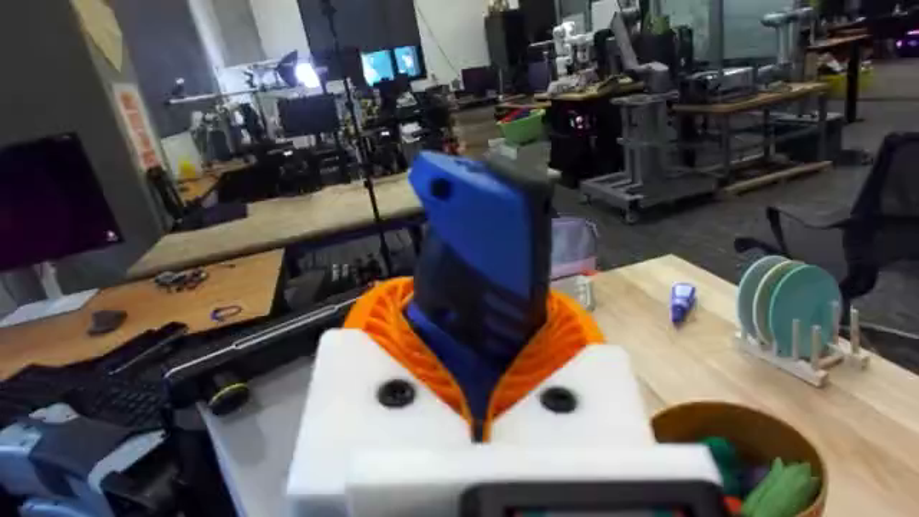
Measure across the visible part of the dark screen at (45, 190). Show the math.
Real size ≈ 36.6 cm
Opposite edges: (34, 141), (62, 257)
Apparent size = √((62 − 34)² + (257 − 141)²) = 119 px
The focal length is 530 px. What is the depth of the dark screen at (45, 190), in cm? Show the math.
Distance from the camera = focal length × real size / apparent size = 530 × 36.6 / 119 = 163.0 cm
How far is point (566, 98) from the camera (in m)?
4.356
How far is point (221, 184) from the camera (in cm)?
397.8
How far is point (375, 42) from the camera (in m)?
5.568
